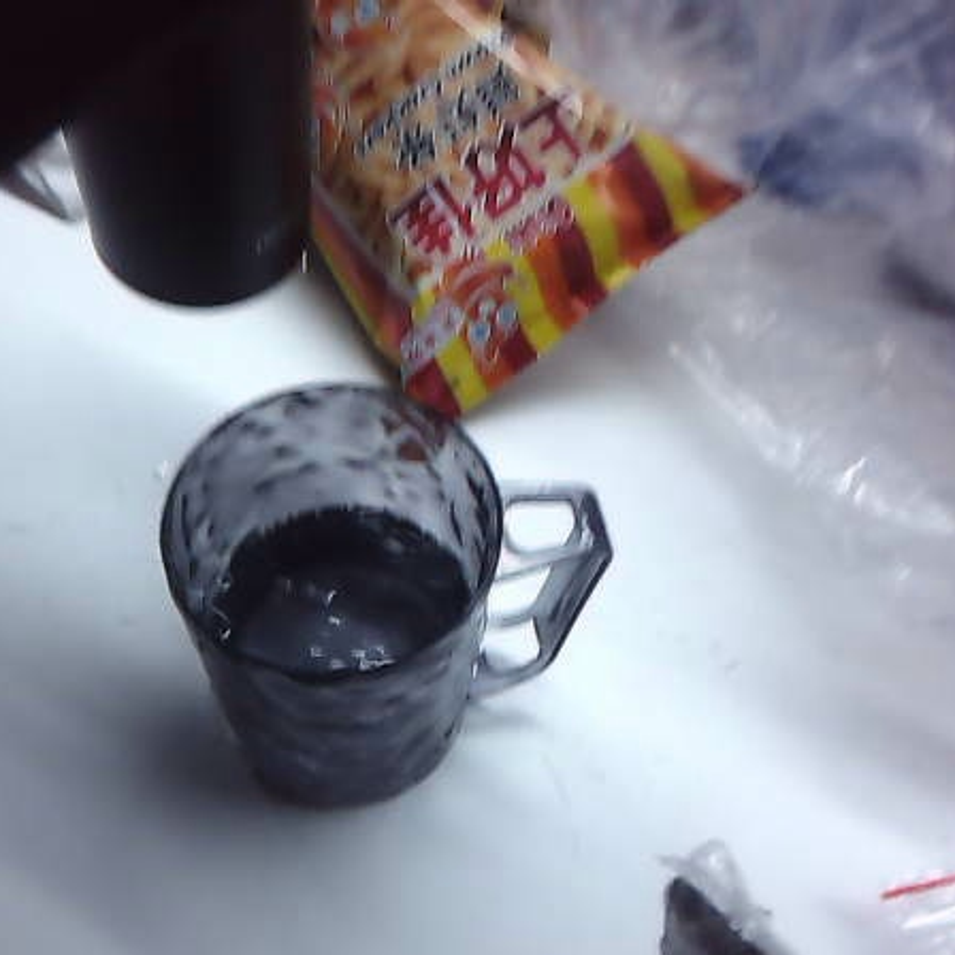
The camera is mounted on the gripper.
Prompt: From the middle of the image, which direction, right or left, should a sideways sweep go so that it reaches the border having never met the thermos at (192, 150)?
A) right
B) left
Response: A

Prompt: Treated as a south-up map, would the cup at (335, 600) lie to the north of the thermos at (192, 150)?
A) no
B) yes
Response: B

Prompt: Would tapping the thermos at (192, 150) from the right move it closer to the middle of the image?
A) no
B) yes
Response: A

